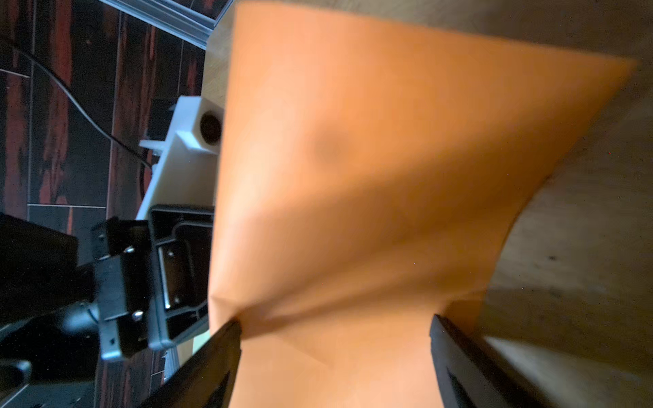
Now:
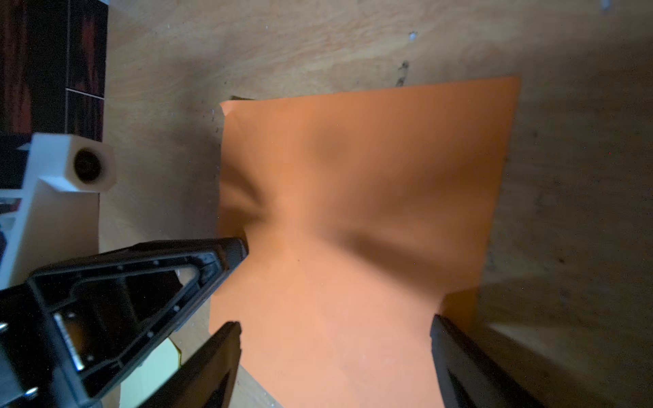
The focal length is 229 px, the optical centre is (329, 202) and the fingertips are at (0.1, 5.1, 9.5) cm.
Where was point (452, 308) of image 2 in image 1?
[453, 312]
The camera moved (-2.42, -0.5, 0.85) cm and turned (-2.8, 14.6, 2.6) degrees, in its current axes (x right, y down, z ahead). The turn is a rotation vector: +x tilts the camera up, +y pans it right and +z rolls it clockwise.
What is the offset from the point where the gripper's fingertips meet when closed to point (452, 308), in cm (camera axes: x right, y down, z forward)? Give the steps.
In image 1: (453, 312)
Lens distortion: small
With the camera's turn undone = (453, 312) rotated by (2.8, -14.6, -2.6) degrees = (388, 285)
Parallax in x = 388 - 452 = -64 px
Pixels from centre = 388 - 329 = 59 px
Depth = (focal length · move right - pixels from centre · move ahead) / parallax = (229 · (-2.42) - 59 · 0.85) / (-64) = (-554.18 - 50.15) / (-64) = -604.33 / (-64) = 9.4 cm
Right of the camera ≈ 5.1 cm
Down from the camera ≈ 4.1 cm
From the fingertips = (right, down, depth) - fingertips = (5.1, 4.1, 9.4) - (0.1, 5.1, 9.5) = (5.0, -1.0, -0.1) cm
Between the fingers? maybe
